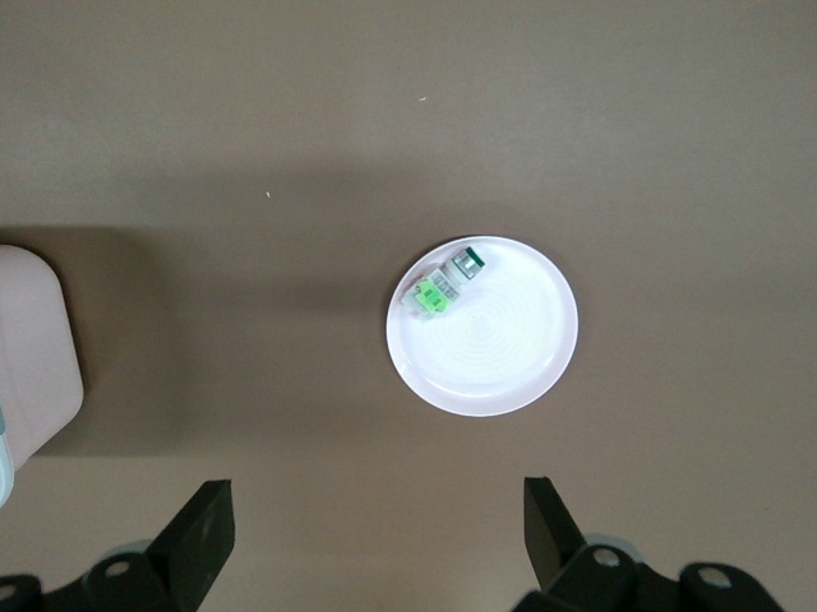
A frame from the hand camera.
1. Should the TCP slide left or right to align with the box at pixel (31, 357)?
left
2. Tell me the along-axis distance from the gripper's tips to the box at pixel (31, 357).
roughly 270 mm
